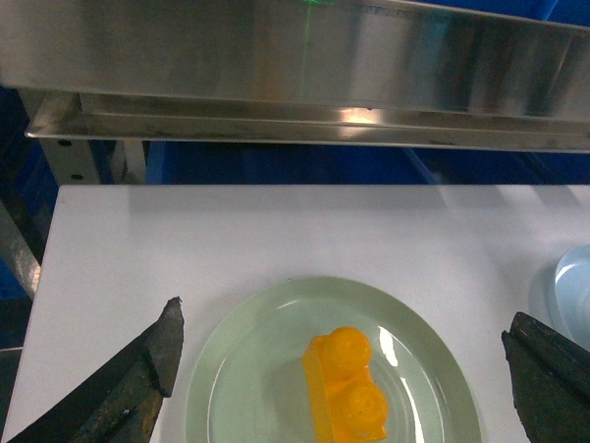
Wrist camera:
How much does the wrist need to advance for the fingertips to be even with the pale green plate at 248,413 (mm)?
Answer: 80 mm.
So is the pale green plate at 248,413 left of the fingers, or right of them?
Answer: Left.
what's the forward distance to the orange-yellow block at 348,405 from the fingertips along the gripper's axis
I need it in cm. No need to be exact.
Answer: 6 cm.
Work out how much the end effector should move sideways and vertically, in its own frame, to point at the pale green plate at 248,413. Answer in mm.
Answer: 43 mm left, 139 mm down.
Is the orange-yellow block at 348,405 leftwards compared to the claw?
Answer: Nope.
